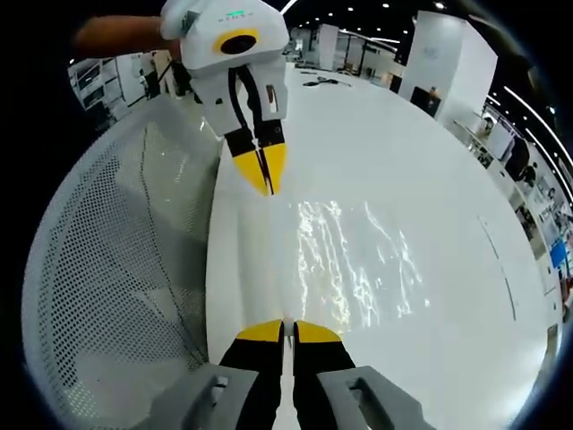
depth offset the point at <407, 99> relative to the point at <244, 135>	162.8 cm
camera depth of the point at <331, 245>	21.4 cm
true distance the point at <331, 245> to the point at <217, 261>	13.0 cm
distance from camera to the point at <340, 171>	29.4 cm
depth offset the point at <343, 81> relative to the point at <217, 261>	69.5 cm
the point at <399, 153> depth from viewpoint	36.7 cm
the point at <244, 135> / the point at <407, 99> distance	295.0 cm
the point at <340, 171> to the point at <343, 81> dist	107.5 cm
